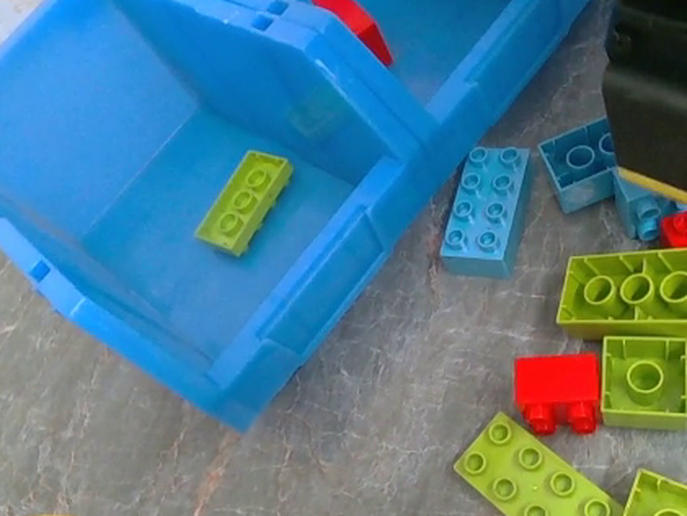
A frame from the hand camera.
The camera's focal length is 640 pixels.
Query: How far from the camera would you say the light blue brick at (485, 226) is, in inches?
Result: approximately 12.0 inches
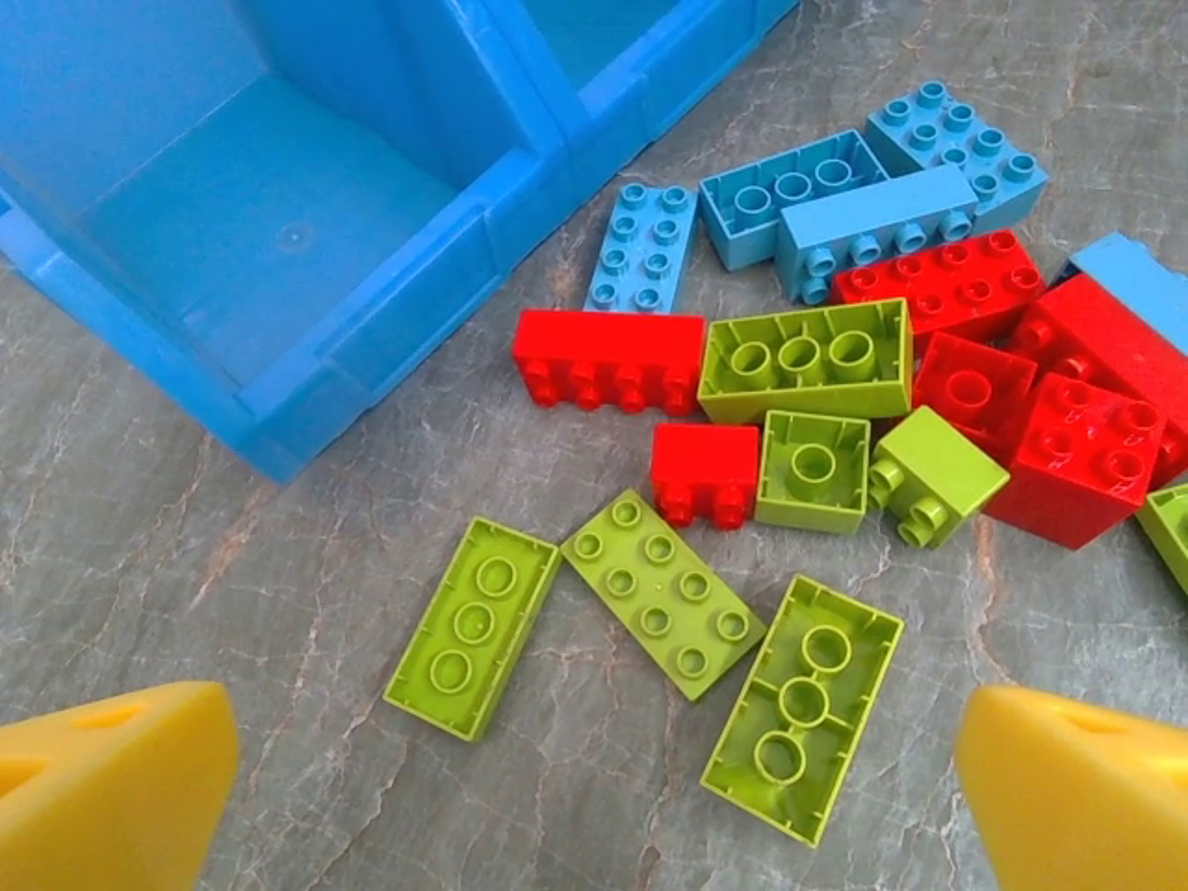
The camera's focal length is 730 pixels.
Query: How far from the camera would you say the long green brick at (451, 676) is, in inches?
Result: approximately 9.0 inches
